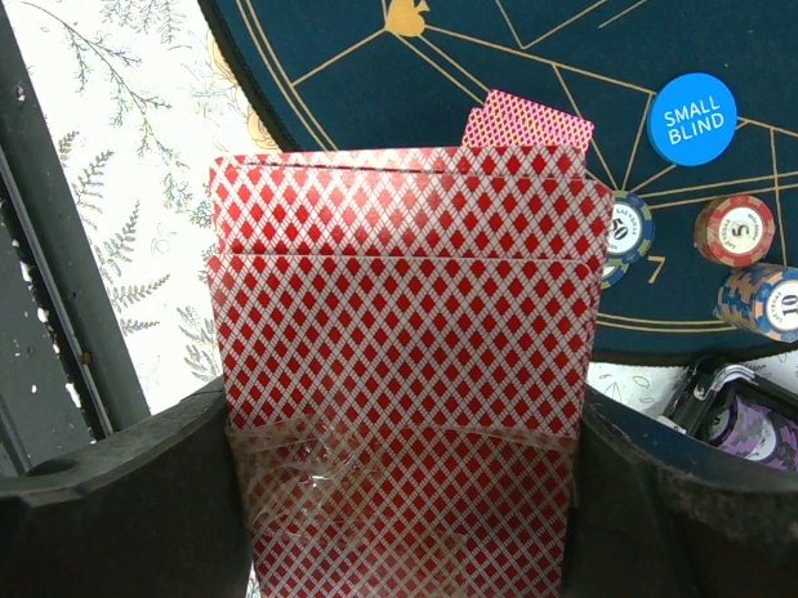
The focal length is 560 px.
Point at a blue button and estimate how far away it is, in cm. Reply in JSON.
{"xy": [695, 114], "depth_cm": 30.8}
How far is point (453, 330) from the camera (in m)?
0.094
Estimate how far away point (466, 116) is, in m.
0.304
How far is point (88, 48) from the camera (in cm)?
28.9
